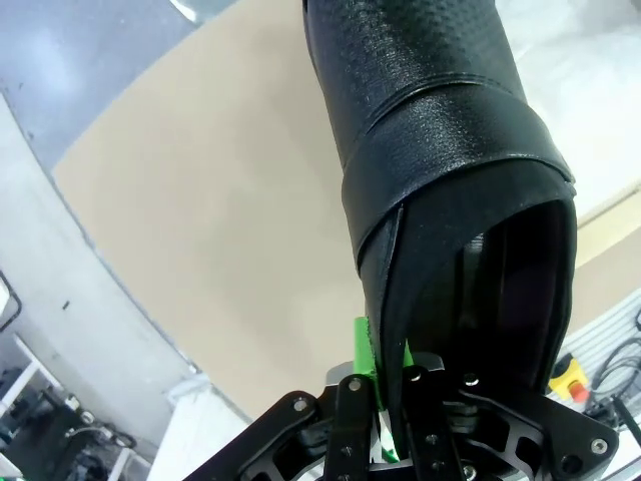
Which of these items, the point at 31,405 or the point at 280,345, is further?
the point at 31,405

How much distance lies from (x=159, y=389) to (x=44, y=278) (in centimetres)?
84.1

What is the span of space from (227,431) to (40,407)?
1.41m

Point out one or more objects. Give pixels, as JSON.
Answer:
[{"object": "shoe", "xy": [441, 170]}]

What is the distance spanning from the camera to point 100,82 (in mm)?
1072

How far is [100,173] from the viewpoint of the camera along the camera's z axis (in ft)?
1.19

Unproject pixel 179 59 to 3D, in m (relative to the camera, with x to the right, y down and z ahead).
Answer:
(-0.152, -0.203, 0.312)

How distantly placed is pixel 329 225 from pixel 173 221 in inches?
7.01

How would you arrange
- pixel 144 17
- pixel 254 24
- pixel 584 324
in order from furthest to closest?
pixel 144 17, pixel 584 324, pixel 254 24

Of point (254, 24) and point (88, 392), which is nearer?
point (254, 24)

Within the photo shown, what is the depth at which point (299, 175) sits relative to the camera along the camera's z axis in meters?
0.36

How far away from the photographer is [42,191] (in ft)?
4.08

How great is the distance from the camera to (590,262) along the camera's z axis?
0.40 meters

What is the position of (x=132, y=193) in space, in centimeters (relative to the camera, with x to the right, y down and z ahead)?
(-22.6, -7.4, 37.3)

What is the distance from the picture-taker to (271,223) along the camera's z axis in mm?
388

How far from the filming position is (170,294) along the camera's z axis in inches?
16.91

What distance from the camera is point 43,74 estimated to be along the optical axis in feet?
3.39

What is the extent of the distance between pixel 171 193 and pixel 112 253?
0.12 m
